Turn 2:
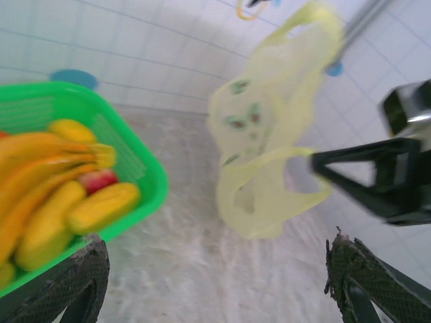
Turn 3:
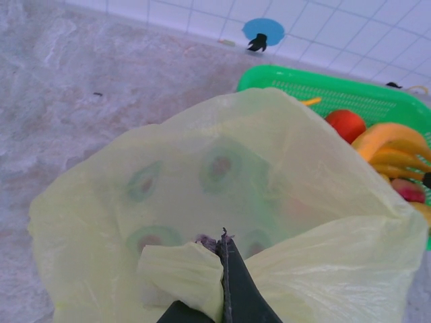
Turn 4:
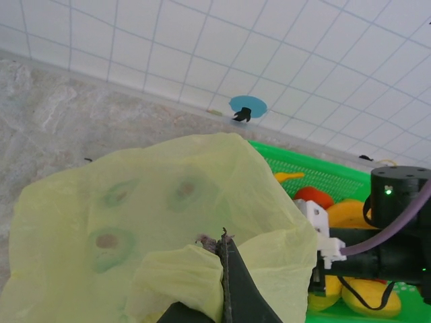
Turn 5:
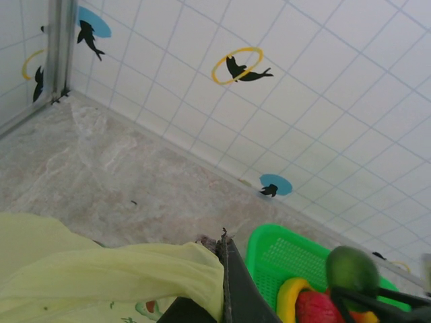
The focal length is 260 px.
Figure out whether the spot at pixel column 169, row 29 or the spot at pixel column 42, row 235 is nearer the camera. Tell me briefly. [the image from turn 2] The spot at pixel column 42, row 235 is closer to the camera.
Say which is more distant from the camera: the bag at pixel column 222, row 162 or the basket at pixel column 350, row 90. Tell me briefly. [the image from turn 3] That would be the basket.
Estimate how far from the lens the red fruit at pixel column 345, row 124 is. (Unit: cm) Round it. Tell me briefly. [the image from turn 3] Around 42 cm.
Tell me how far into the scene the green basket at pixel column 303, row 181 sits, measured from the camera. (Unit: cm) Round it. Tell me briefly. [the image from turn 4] 51 cm, roughly.
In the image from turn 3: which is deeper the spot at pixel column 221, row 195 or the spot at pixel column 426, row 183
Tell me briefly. It's the spot at pixel column 426, row 183.
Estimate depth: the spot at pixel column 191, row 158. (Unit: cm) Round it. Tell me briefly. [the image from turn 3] Looks like 33 cm.
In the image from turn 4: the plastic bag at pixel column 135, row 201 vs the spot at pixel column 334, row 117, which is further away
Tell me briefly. the spot at pixel column 334, row 117
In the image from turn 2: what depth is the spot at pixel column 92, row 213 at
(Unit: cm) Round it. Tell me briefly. The spot at pixel column 92, row 213 sits about 34 cm away.
